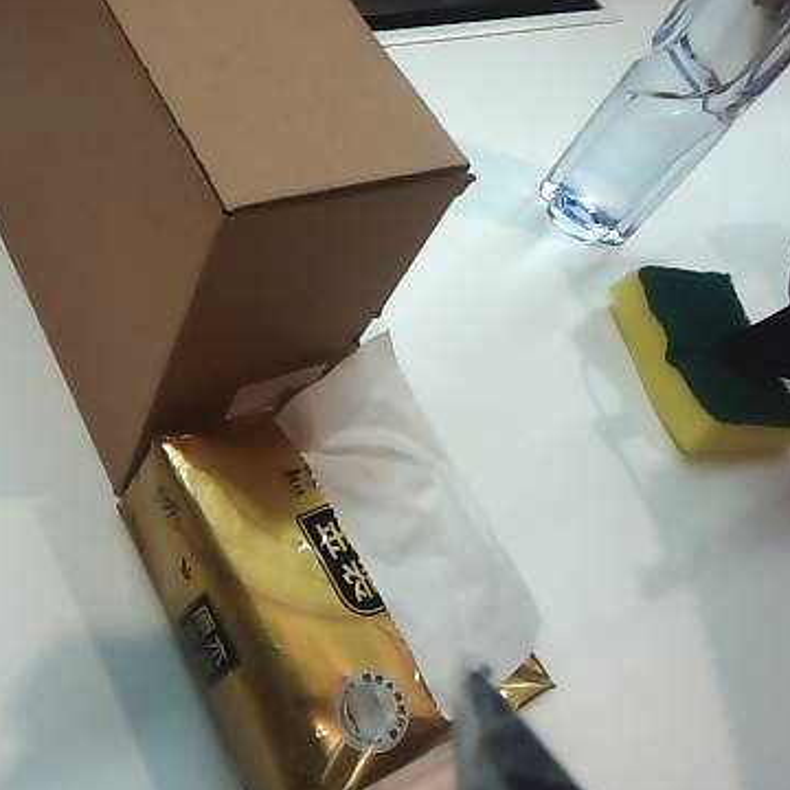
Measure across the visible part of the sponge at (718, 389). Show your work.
Actual span ≈ 11.3 cm
Edge pixels: (648, 268), (757, 456)
Span in pixels = sqrt((757 - 648)^2 + (456 - 268)^2) = 217 px
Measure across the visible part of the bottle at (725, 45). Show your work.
Actual span ≈ 6.2 cm
Edge pixels: (678, 2), (769, 85)
Span in pixels = sqrt((769 - 678)^2 + (85 - 2)^2) = 123 px
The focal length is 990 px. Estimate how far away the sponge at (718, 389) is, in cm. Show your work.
Depth = focal length * actual span / span in pixels = 990 * 11.3 / 217 = 51.6 cm
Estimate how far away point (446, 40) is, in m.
0.689
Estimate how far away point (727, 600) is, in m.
0.465
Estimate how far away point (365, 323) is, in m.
0.369
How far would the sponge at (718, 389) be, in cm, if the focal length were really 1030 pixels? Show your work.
Depth = focal length * actual span / span in pixels = 1030 * 11.3 / 217 = 53.6 cm
